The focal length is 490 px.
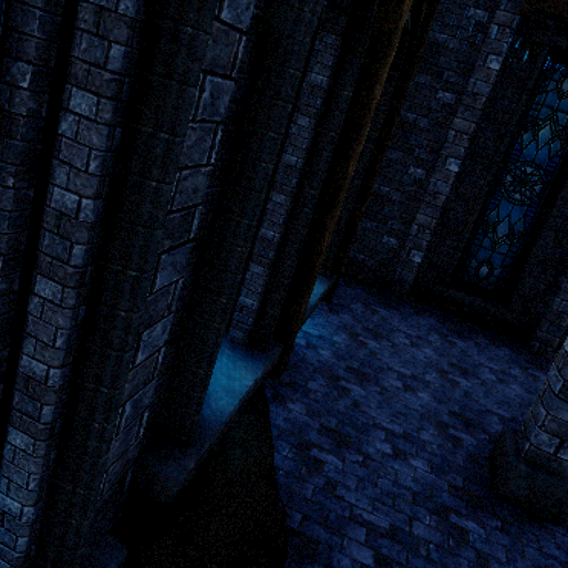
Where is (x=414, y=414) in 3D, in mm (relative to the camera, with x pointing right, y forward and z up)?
(1710, 6493, -1650)

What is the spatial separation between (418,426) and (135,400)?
13.8 ft

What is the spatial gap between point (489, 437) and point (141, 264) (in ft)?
19.3

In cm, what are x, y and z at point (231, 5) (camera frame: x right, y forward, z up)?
(-25, 225, 135)

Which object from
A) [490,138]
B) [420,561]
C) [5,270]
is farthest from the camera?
[490,138]

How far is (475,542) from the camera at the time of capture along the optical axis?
483 centimetres

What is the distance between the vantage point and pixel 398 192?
9556 mm

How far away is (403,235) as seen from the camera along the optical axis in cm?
978

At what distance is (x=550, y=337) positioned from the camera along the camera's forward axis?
9.42 meters

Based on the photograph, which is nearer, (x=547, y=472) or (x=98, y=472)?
(x=98, y=472)

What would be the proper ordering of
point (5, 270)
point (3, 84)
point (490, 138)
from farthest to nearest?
point (490, 138)
point (5, 270)
point (3, 84)

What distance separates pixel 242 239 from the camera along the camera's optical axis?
3288 mm

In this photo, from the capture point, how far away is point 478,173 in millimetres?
9175

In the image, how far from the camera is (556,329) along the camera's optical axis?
9.34 meters

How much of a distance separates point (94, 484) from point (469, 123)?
28.0 feet

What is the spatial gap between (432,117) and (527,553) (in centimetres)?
707

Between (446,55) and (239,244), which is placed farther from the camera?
(446,55)

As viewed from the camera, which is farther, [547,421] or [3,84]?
[547,421]

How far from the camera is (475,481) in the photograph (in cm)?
563

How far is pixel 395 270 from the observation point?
32.7 ft

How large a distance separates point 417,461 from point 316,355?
2.03 meters

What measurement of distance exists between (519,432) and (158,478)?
405 cm

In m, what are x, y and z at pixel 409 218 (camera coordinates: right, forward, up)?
(2.55, 9.65, 1.37)
